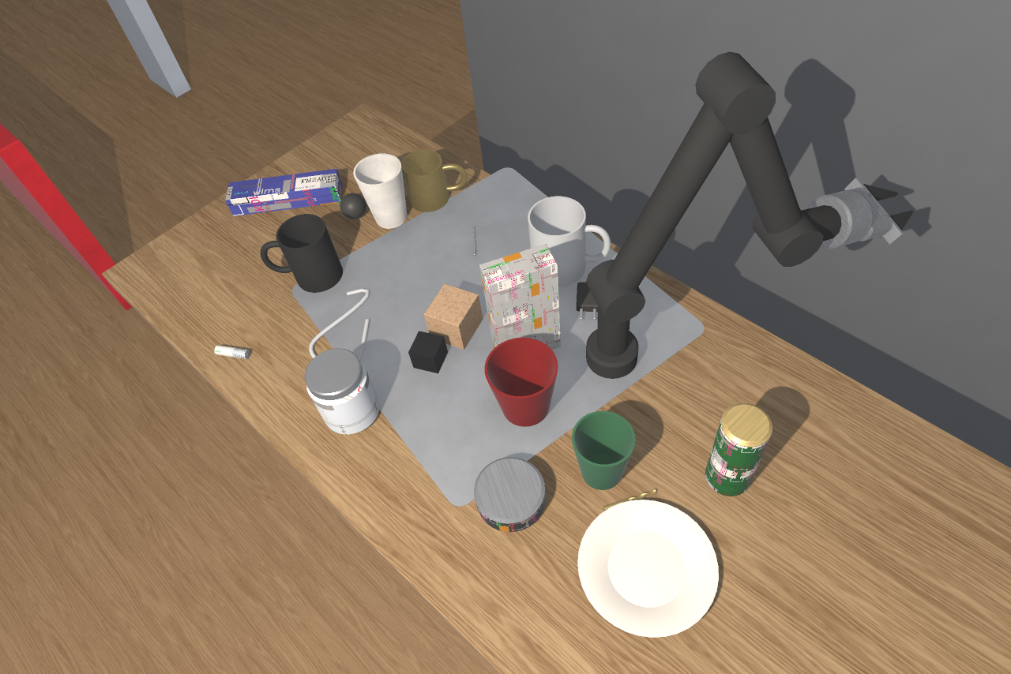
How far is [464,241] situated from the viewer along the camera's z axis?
114.5 centimetres

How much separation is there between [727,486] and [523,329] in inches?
12.56

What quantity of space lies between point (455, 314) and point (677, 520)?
0.39m

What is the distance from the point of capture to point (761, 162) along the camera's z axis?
0.72 metres

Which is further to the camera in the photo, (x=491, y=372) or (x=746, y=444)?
(x=491, y=372)

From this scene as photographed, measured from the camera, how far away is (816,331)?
53.12 inches

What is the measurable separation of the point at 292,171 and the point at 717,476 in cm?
90.5

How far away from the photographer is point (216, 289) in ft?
3.71

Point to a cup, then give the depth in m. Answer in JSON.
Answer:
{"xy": [522, 378], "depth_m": 0.955}

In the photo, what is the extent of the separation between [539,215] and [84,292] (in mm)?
1963

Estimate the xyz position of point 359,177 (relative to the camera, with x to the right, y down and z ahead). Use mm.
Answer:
(-230, -253, 1130)

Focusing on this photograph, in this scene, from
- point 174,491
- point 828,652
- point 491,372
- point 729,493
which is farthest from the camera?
point 174,491

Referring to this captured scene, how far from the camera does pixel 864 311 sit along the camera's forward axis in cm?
123.5

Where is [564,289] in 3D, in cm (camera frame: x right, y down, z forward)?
(8.8, -7.1, 106.7)

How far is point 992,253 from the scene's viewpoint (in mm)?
1005

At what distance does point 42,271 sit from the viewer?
8.041 ft

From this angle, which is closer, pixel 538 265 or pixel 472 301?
pixel 538 265

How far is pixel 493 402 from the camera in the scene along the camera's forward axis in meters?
0.96
